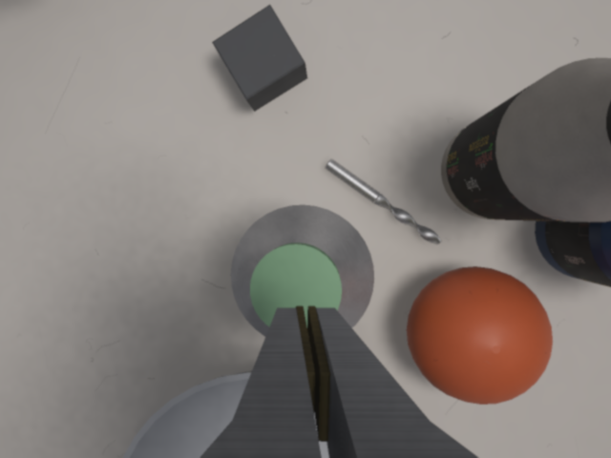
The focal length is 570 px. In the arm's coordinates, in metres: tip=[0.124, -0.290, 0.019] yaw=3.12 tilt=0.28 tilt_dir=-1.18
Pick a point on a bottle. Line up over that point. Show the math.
Bottle: at (302, 265)
Where the gripper would land: (311, 300)
Error right in the image ≈ -0.003 m
Error up in the image ≈ 0.011 m
Image right, in the arm's axes = (cos(yaw), sin(yaw)) = (cos(3.12), sin(3.12)) = (-1.000, 0.022)
Image up, in the arm's axes = (-sin(yaw), cos(yaw)) = (-0.022, -1.000)
Move = error right · image right + error up · image up = -0.003 · (-1.000, 0.022) + 0.011 · (-0.022, -1.000) = (0.003, -0.011) m
Goal = tip + move = (0.124, -0.290) + (0.003, -0.011) = (0.127, -0.301) m
Length of the move = √(0.003² + (-0.011)²) = 0.011 m
Lined up already (within 0.02 m)? 0.011 < 0.02, so yes
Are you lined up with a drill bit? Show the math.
Drill bit: at (380, 199)
Where the gripper would land: (311, 300)
Error right in the image ≈ 0.034 m
Error up in the image ≈ 0.036 m
Image right, in the arm's axes = (cos(yaw), sin(yaw)) = (cos(3.12), sin(3.12)) = (-1.000, 0.022)
Image up, in the arm's axes = (-sin(yaw), cos(yaw)) = (-0.022, -1.000)
Move = error right · image right + error up · image up = 0.034 · (-1.000, 0.022) + 0.036 · (-0.022, -1.000) = (-0.035, -0.035) m
Goal = tip + move = (0.124, -0.290) + (-0.035, -0.035) = (0.089, -0.325) m
Length of the move = √((-0.035)² + (-0.035)²) = 0.049 m
Lined up (within 0.02 m)? 0.049 ≥ 0.02, so no
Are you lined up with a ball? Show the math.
Ball: at (479, 335)
Where the gripper would land: (311, 300)
Error right in the image ≈ 0.072 m
Error up in the image ≈ -0.025 m
Image right, in the arm's axes = (cos(yaw), sin(yaw)) = (cos(3.12), sin(3.12)) = (-1.000, 0.022)
Image up, in the arm's axes = (-sin(yaw), cos(yaw)) = (-0.022, -1.000)
Move = error right · image right + error up · image up = 0.072 · (-1.000, 0.022) + (-0.025) · (-0.022, -1.000) = (-0.071, 0.027) m
Goal = tip + move = (0.124, -0.290) + (-0.071, 0.027) = (0.053, -0.263) m
Length of the move = √((-0.071)² + 0.027²) = 0.076 m
Lined up (within 0.02 m)? 0.076 ≥ 0.02, so no
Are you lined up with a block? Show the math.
Block: at (262, 58)
Where the gripper would land: (311, 300)
Error right in the image ≈ -0.028 m
Error up in the image ≈ 0.107 m
Image right, in the arm's axes = (cos(yaw), sin(yaw)) = (cos(3.12), sin(3.12)) = (-1.000, 0.022)
Image up, in the arm's axes = (-sin(yaw), cos(yaw)) = (-0.022, -1.000)
Move = error right · image right + error up · image up = -0.028 · (-1.000, 0.022) + 0.107 · (-0.022, -1.000) = (0.026, -0.108) m
Goal = tip + move = (0.124, -0.290) + (0.026, -0.108) = (0.150, -0.398) m
Length of the move = √(0.026² + (-0.108)²) = 0.111 m
Lined up (within 0.02 m)? 0.111 ≥ 0.02, so no
